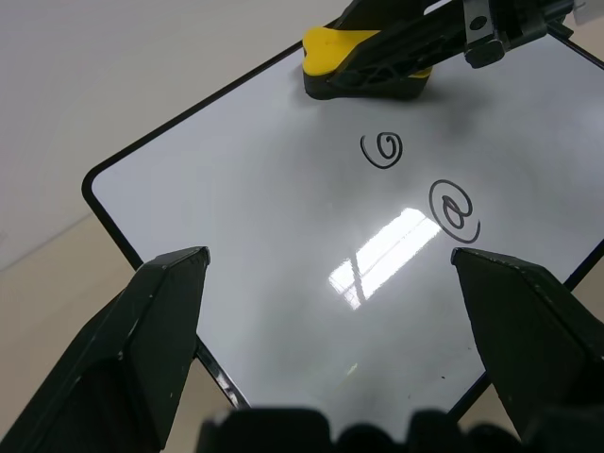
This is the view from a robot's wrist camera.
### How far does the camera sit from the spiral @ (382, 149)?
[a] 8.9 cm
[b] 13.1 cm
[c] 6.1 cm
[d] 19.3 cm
[d] 19.3 cm

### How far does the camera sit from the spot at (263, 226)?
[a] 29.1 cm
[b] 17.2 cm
[b] 17.2 cm

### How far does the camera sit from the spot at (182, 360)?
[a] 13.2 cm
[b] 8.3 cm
[b] 8.3 cm

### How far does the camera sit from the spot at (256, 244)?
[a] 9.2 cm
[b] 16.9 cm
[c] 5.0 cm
[b] 16.9 cm

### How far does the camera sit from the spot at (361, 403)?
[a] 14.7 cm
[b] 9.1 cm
[a] 14.7 cm

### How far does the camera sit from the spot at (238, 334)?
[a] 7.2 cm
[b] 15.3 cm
[b] 15.3 cm

